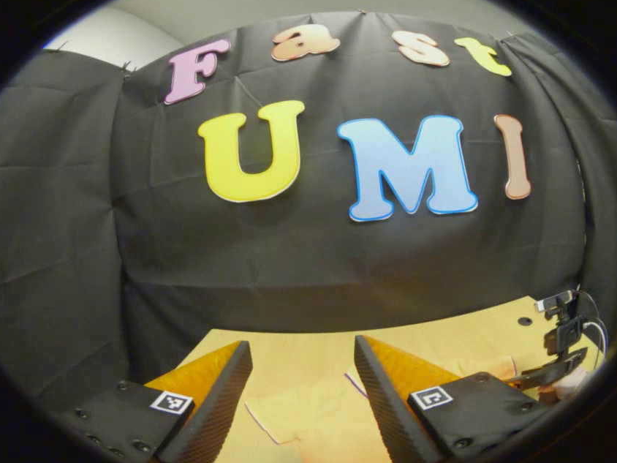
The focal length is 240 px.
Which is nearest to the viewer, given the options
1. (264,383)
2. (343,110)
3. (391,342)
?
(264,383)

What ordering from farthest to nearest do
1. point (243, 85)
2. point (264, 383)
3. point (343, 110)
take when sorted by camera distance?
point (243, 85)
point (343, 110)
point (264, 383)

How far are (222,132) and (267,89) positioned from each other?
0.856 feet

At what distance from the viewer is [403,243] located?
626 mm

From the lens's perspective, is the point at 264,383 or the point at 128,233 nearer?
the point at 264,383

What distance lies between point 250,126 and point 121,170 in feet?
2.192

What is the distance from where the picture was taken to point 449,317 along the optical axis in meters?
0.623

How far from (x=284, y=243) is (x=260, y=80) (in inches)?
28.56

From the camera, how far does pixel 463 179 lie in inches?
22.69

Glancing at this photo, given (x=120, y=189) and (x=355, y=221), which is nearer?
(x=355, y=221)

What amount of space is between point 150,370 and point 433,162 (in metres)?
1.515

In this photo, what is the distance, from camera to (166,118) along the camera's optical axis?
2.574 feet

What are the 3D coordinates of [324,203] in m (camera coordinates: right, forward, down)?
(0.047, 0.662, -0.090)

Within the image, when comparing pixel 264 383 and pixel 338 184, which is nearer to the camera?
pixel 264 383

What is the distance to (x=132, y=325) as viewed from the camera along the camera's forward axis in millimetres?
769

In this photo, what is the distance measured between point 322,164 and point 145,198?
2.275 feet

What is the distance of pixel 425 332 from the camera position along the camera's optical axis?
58.4cm

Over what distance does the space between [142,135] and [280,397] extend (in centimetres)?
124.3

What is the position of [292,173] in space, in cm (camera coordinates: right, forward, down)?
(-4.7, 68.5, -19.8)

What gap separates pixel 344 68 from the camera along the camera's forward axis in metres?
0.649

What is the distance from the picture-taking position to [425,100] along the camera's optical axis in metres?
0.596

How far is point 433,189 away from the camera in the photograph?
600 mm

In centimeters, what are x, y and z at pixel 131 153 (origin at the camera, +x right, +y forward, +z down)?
(-81.3, 79.9, -41.8)
